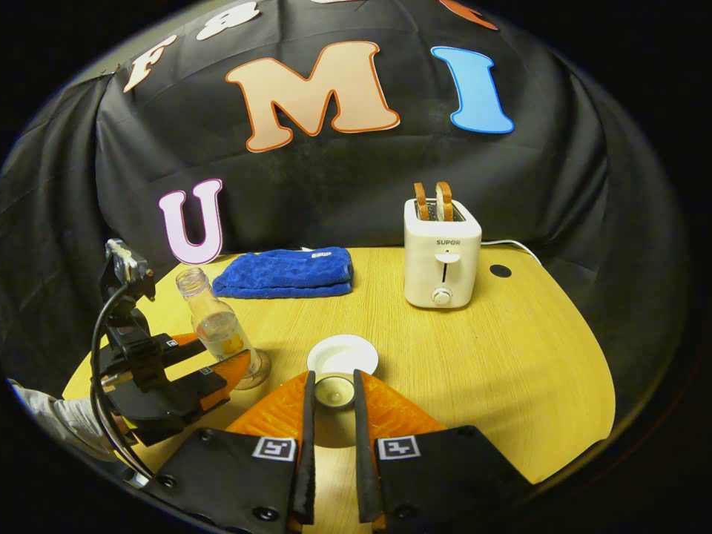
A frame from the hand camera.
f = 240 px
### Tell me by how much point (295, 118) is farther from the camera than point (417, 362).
14.9 cm, approximately.

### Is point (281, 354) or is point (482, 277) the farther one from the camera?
The more distant is point (482, 277).

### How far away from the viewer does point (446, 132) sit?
46.4 cm or so.

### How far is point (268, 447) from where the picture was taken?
Its depth is about 5.7 cm.

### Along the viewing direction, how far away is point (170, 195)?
It's 60.7 cm away.

